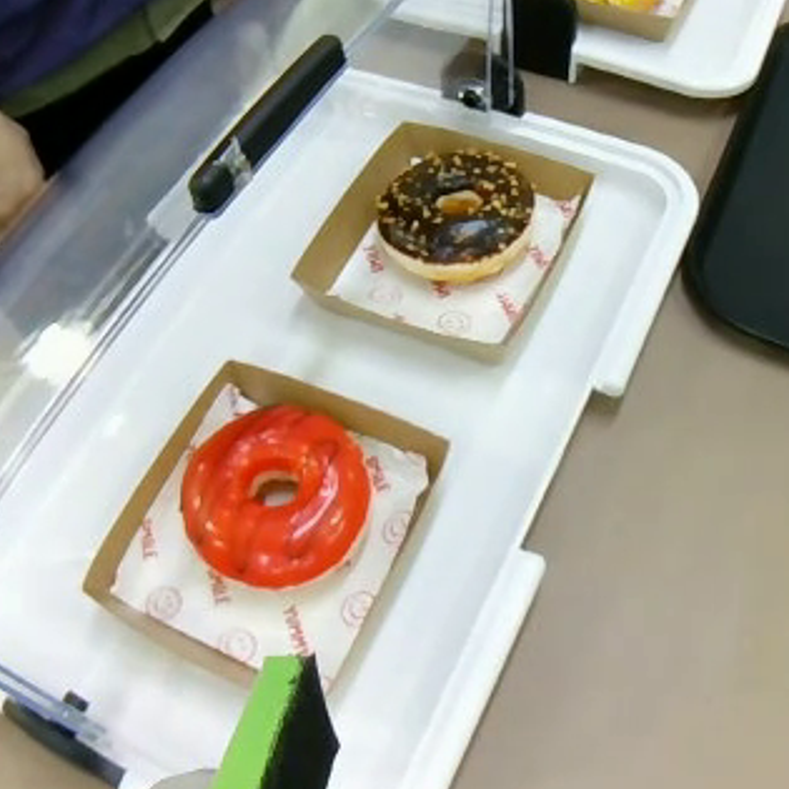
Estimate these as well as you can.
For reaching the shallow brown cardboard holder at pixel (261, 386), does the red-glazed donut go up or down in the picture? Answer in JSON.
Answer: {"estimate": "up"}
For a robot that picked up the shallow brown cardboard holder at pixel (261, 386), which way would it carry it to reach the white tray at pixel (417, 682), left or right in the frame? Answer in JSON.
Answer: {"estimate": "right"}
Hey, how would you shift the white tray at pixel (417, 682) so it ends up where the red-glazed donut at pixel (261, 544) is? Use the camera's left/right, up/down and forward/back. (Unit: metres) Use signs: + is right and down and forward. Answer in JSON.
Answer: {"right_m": -0.07, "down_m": -0.06, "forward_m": 0.00}
